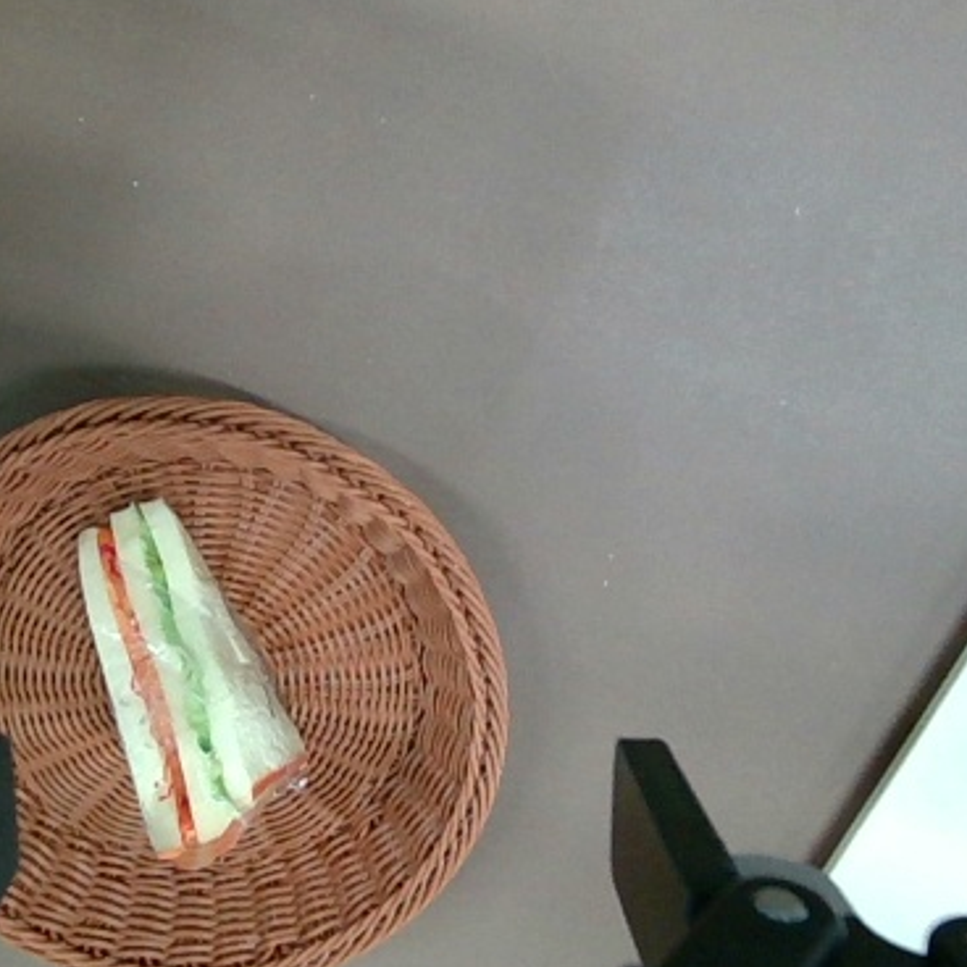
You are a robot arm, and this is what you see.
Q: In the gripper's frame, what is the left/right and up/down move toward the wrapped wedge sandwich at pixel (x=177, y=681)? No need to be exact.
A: 8 centimeters left; 9 centimeters down
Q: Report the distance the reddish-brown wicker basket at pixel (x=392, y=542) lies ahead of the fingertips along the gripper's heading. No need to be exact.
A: 29 centimeters
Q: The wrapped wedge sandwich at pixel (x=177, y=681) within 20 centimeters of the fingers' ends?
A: No
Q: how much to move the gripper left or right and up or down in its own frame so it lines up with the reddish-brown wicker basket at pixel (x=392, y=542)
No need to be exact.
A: 1 centimeter right and 5 centimeters down
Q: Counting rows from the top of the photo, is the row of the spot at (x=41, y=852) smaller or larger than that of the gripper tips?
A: Larger
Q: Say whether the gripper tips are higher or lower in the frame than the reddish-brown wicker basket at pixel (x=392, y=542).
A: Lower
